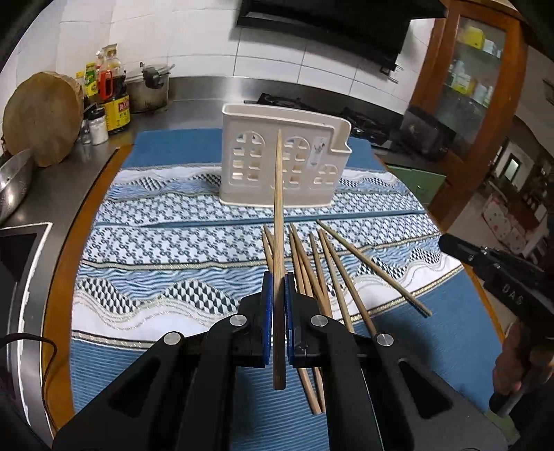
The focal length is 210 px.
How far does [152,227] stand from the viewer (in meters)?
0.26

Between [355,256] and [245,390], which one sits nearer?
[245,390]

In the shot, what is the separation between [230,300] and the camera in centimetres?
22.1

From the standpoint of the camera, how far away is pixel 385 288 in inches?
10.65

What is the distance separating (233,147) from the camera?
0.864 feet

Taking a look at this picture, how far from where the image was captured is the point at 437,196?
1.07 metres

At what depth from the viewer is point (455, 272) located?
316 millimetres

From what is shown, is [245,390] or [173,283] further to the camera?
[173,283]

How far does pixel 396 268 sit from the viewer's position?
0.30m

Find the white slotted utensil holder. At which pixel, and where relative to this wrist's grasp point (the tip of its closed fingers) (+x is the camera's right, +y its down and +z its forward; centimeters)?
[256, 180], offset (-3.3, -9.8, 17.3)

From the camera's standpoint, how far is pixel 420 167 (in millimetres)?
867

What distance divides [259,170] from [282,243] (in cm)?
17.4

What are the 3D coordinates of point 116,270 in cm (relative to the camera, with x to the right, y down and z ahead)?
(-20.3, 5.7, 20.4)

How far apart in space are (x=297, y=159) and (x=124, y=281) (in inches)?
10.93

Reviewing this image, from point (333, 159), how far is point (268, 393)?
0.31 m

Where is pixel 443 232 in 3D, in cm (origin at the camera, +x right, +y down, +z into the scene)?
(39.5, 1.9, 40.4)

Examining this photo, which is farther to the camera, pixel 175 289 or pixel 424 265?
pixel 424 265

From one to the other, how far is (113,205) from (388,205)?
522 millimetres
